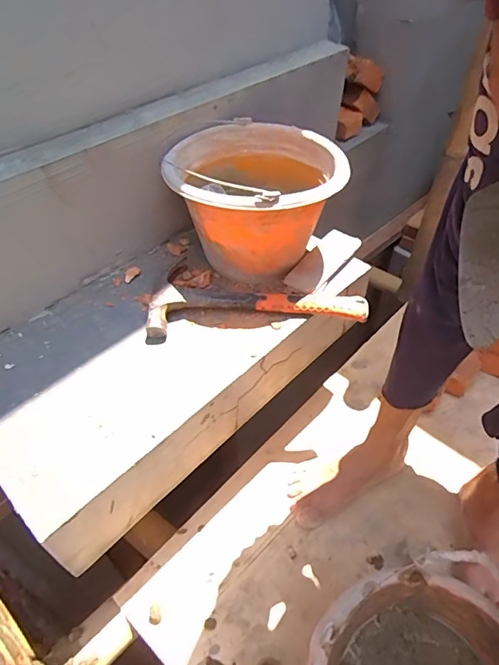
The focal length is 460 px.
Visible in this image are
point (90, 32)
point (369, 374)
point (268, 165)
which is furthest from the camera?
point (369, 374)

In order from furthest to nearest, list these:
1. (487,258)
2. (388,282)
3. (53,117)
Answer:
1. (388,282)
2. (53,117)
3. (487,258)

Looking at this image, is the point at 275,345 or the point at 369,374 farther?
the point at 369,374

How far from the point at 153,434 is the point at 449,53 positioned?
1.251 m

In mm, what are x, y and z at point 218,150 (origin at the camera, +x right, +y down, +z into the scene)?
(-48, -286, 718)

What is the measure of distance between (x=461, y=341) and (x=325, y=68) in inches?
22.04

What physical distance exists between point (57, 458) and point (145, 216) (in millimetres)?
385

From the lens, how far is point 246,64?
77.2 centimetres

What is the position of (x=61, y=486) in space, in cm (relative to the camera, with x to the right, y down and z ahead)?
(-20.3, 16.7, 49.4)

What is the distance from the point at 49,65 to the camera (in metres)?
0.521

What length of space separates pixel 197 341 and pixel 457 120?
69.8 cm

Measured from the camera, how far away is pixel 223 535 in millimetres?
709

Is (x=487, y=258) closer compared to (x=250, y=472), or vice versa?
(x=487, y=258)

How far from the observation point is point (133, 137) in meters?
0.628

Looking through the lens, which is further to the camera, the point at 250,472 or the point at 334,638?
the point at 250,472

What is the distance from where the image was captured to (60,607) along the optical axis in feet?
3.102

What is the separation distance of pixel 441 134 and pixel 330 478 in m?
1.126

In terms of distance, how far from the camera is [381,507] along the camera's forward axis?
2.485ft

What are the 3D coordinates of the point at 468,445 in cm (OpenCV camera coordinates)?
(40.1, 20.8, 84.0)

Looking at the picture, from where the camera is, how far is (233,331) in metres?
0.650

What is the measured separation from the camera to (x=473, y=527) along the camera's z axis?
2.228 ft

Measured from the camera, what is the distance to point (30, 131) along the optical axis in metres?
0.576

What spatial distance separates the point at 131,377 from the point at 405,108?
1.082 metres
